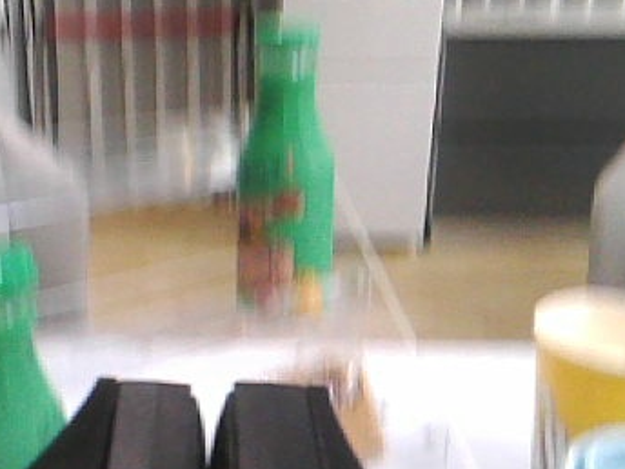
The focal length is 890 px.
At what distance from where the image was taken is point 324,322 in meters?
0.620

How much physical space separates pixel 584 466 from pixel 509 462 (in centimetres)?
36.1

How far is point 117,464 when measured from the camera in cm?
9.0

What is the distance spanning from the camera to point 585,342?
65.8cm

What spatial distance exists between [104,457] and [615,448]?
1.449 feet

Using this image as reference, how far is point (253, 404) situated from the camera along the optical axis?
0.104 m

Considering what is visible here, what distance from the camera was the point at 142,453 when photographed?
0.308 feet

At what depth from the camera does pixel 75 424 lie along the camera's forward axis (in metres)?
0.098

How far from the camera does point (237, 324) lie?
593 millimetres

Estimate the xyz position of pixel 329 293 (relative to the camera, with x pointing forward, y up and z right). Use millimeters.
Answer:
(614, -40, 12)

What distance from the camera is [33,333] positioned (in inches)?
16.03

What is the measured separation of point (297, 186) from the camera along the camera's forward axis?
1.852ft

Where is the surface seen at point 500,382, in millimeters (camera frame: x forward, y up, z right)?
(950, -153, 192)

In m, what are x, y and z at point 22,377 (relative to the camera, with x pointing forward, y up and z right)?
(0.402, -0.066, -0.134)
